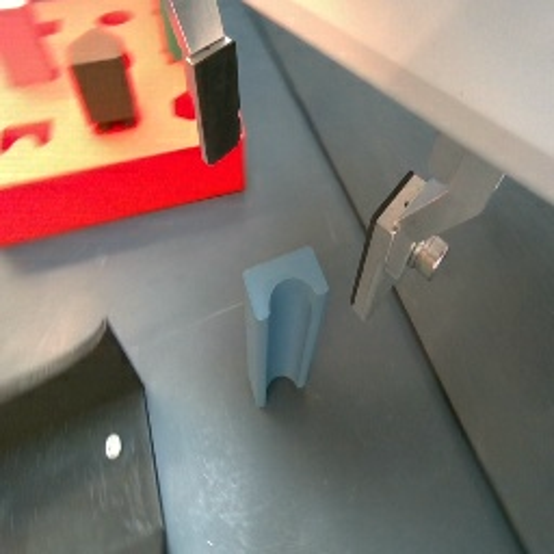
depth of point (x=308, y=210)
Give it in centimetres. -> Maybe 32.6 cm.
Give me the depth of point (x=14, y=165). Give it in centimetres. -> About 27.2 cm.
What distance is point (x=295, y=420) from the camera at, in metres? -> Point (x=295, y=420) sits about 0.241 m away.
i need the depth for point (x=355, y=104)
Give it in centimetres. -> 33.3 cm or so.
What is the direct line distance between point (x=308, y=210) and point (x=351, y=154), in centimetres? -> About 6.0 cm, straight-line.
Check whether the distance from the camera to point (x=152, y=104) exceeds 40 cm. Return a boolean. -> False
